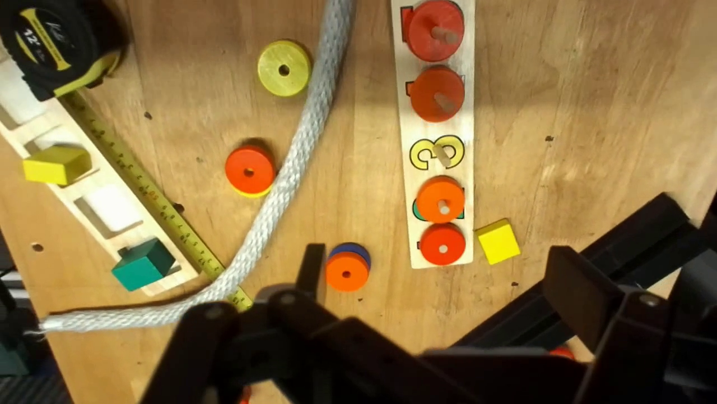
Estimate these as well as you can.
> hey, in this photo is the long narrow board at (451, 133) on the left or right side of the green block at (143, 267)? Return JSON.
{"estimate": "right"}
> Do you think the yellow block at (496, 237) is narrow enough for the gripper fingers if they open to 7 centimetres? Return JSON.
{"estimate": true}
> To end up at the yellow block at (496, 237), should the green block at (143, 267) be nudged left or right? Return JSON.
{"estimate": "right"}
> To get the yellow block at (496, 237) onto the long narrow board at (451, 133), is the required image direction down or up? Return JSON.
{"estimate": "up"}
